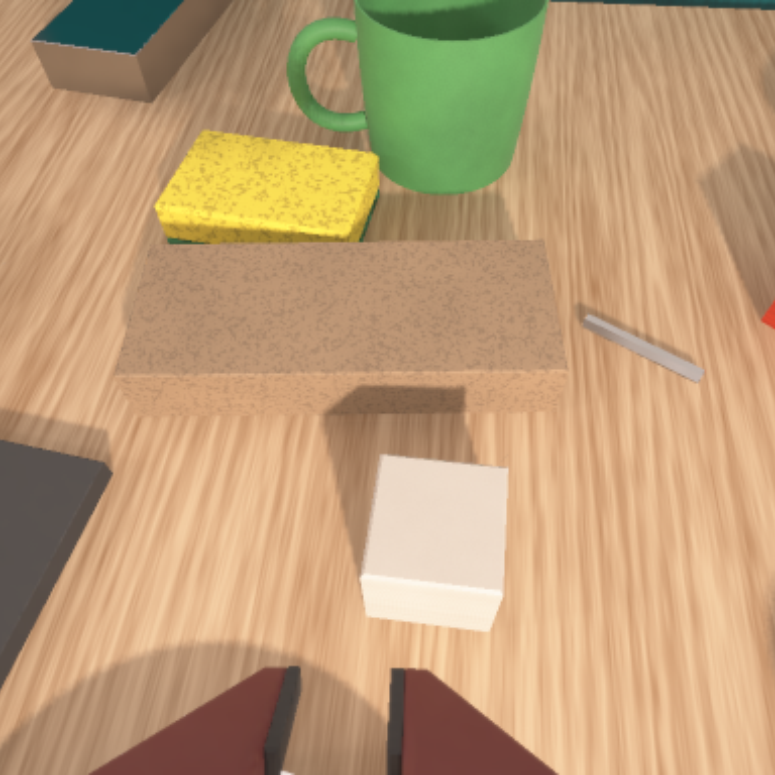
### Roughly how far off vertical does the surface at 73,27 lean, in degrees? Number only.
90

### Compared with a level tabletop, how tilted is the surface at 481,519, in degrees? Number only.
0

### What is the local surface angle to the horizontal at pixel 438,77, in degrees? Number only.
88

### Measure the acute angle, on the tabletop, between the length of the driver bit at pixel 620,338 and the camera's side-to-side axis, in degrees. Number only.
36

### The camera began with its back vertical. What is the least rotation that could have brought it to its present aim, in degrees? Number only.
56

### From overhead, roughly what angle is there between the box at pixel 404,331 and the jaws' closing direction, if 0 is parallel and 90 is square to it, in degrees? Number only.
1

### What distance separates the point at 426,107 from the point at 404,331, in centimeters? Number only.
12.3

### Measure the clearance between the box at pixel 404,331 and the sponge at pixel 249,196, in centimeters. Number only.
0.8

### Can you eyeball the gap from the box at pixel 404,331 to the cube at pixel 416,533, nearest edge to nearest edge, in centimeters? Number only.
4.3

